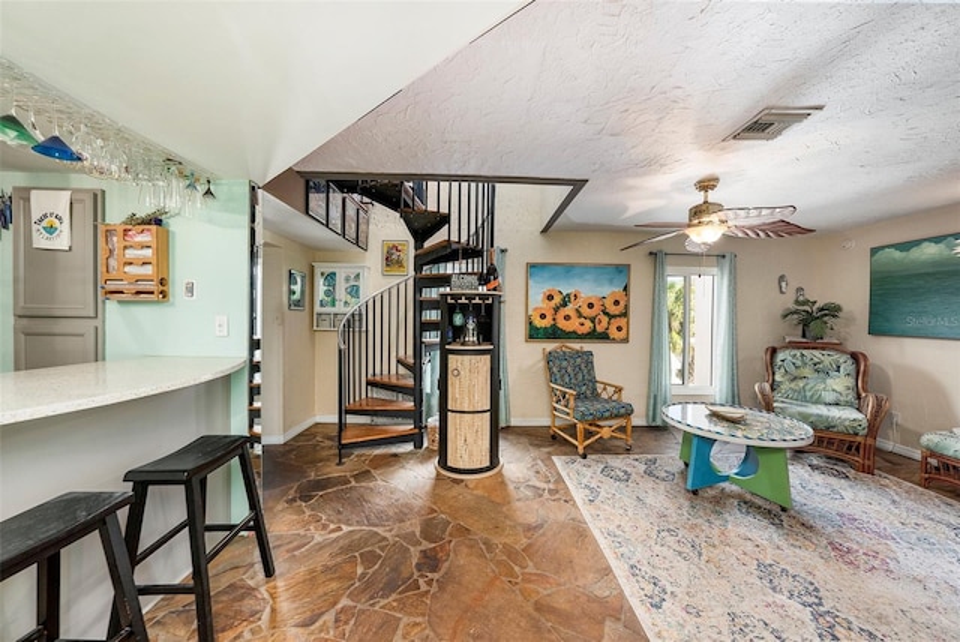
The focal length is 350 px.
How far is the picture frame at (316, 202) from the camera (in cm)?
284.6
